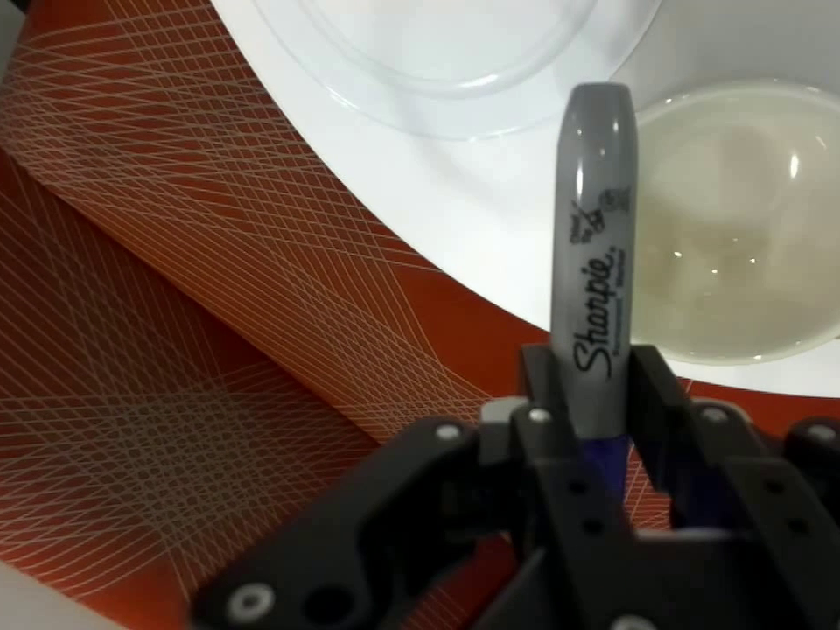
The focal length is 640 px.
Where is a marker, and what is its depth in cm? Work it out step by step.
Position in the image: (591, 192)
Opposite edges: (586, 441), (599, 83)
Size in the image = sqrt((599 - 586)**2 + (441 - 83)**2) = 358 px
True size ~ 8.7 cm
Depth = focal length * true size / size in the image = 640 * 8.7 / 358 = 15.6 cm
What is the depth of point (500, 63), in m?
0.28
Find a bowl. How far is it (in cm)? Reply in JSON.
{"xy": [780, 227], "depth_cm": 28.3}
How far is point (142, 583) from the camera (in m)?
0.74
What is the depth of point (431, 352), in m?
0.81
